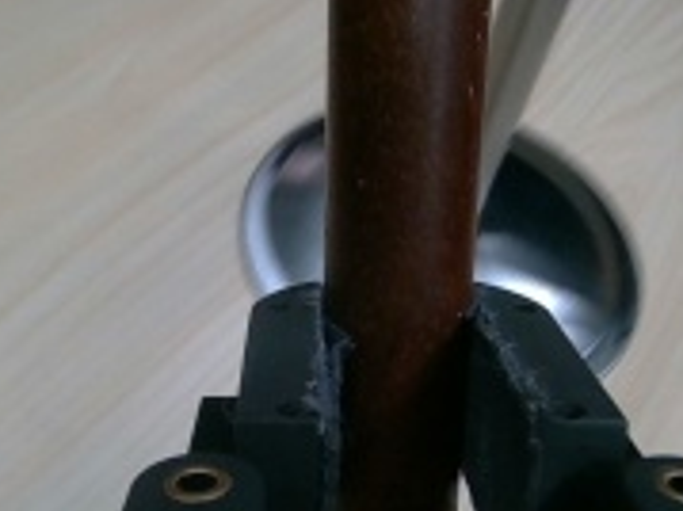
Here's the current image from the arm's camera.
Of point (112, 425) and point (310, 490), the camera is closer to point (310, 490).
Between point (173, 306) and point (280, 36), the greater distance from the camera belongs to point (280, 36).
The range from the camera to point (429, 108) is 0.090 metres.
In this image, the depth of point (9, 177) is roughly 0.295 metres.
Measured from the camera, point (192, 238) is 0.289 metres away.
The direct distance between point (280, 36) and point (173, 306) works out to 0.154 metres.
